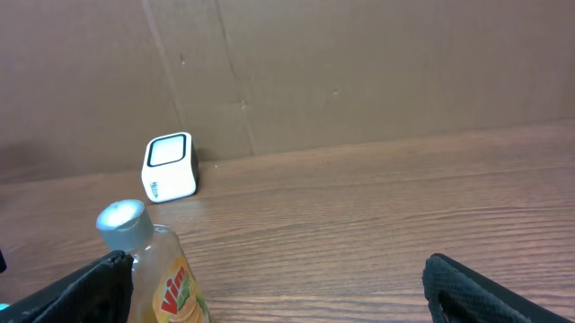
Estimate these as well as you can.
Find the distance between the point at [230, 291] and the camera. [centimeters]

32.3cm

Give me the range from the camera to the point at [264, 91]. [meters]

0.592m

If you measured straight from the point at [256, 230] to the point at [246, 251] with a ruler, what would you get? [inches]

1.6in

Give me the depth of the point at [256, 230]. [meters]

0.412m

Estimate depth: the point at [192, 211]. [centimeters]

48.7cm

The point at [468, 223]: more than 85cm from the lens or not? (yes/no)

no

